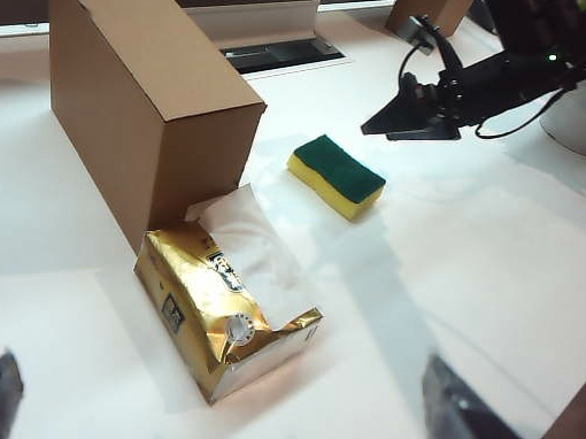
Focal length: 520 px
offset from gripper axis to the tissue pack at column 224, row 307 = left by 3 cm; down by 21 cm
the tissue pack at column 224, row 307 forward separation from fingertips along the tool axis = 23 cm
